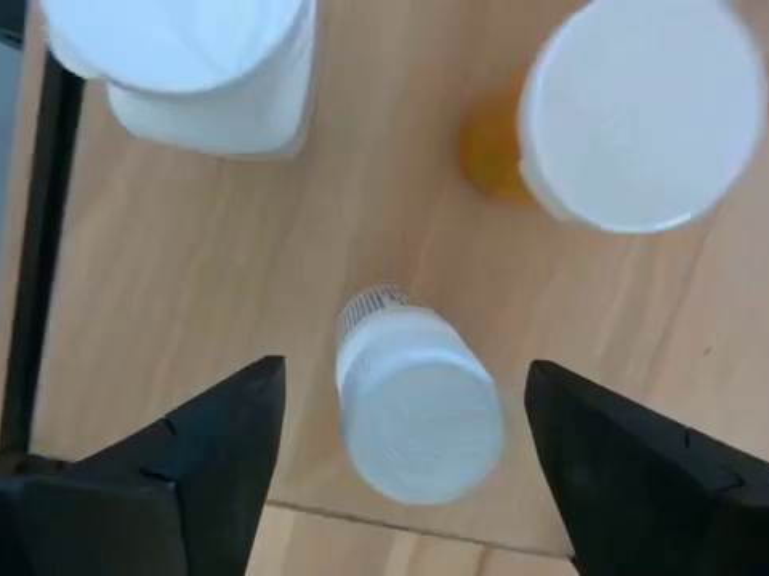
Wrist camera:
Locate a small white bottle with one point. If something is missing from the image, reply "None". (417,412)
